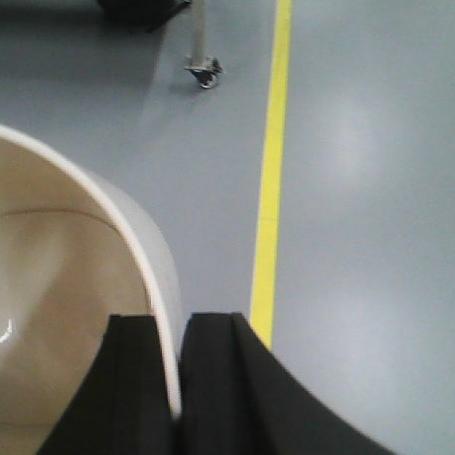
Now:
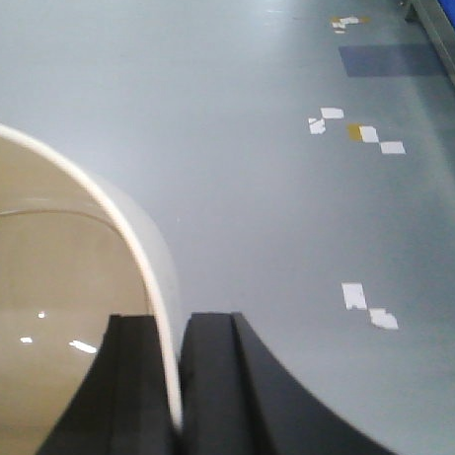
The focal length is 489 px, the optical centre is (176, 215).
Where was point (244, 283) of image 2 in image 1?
[239, 281]
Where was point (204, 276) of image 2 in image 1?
[200, 275]
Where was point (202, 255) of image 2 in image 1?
[197, 254]
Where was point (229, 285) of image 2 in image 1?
[224, 283]
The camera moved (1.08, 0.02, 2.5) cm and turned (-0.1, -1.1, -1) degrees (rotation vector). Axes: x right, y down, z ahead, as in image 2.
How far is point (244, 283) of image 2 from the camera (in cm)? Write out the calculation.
In image 1: (239, 281)
Lens distortion: small
With the camera's turn undone = (239, 281) rotated by (0.1, 1.1, 1) degrees = (247, 281)
Disparity in x = 247 - 244 = 3 px, too small to triangulate
Depth by eye ≈ 121.5 cm
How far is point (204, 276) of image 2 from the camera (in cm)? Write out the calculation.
In image 1: (200, 275)
Lens distortion: small
With the camera's turn undone = (200, 275) rotated by (0.1, 1.1, 1) degrees = (208, 275)
Disparity in x = 208 - 204 = 4 px, too small to triangulate
Depth by eye ≈ 123.4 cm
